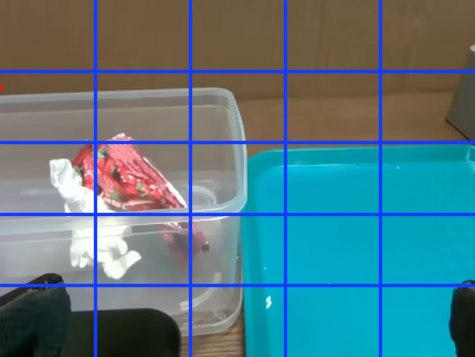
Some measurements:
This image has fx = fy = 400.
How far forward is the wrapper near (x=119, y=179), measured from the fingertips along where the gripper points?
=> ~0.200 metres
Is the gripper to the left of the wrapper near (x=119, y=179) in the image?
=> no
